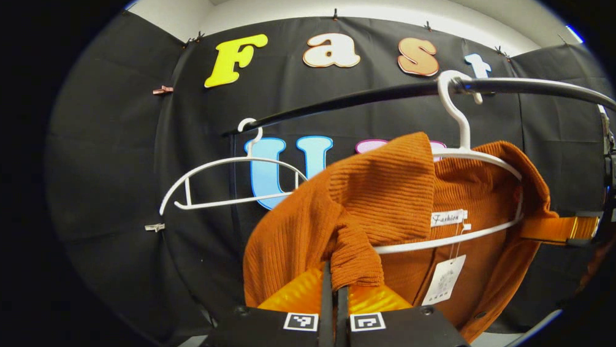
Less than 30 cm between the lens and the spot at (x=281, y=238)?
yes
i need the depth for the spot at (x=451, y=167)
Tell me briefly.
The spot at (x=451, y=167) is at a depth of 16.3 cm.
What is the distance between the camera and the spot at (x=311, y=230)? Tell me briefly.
Seen from the camera, the spot at (x=311, y=230) lies at a depth of 12.9 cm.
